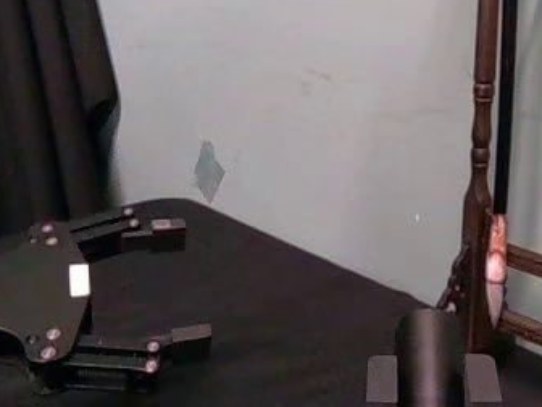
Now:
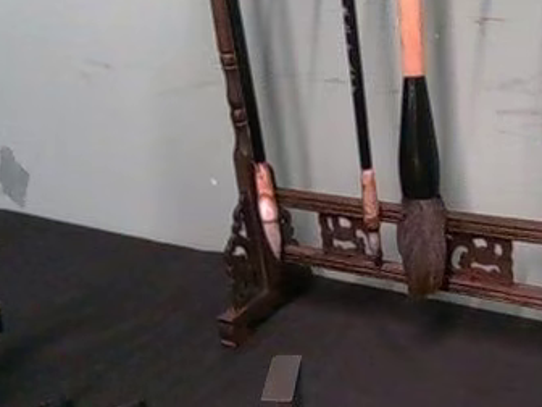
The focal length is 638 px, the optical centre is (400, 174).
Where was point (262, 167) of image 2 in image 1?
[500, 219]
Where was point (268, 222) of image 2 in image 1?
[493, 282]
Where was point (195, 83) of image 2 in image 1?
[421, 108]
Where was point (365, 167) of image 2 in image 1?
out of view
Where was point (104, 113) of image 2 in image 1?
[313, 125]
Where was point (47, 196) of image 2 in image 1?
[240, 199]
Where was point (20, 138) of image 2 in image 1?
[224, 135]
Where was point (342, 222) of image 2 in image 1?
out of view
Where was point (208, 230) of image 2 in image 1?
[399, 267]
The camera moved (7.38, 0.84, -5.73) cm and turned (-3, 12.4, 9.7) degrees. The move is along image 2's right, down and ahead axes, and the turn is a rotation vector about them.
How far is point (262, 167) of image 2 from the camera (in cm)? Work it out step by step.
In image 1: (500, 219)
Lens distortion: small
Corrected for the turn = (500, 219) rotated by (3, -12.4, -9.7) degrees = (365, 180)
Disparity in x = 365 - 262 = 103 px
Pixels from centre = 365 - 400 = -35 px
Depth = (focal length * move right - pixels from centre * move ahead) / disparity = (638 * 7.38 - (-35) * (-5.73)) / 103 = (4708.44 - 200.55) / 103 = 4507.89 / 103 = 43.8 cm
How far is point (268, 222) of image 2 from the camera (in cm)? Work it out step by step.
In image 1: (493, 282)
Lens distortion: small
Corrected for the turn = (493, 282) rotated by (3, -12.4, -9.7) degrees = (368, 242)
Disparity in x = 368 - 268 = 100 px
Pixels from centre = 368 - 400 = -32 px
Depth = (focal length * move right - pixels from centre * move ahead) / disparity = (638 * 7.38 - (-32) * (-5.73)) / 100 = (4708.44 - 183.36) / 100 = 4525.08 / 100 = 45.3 cm
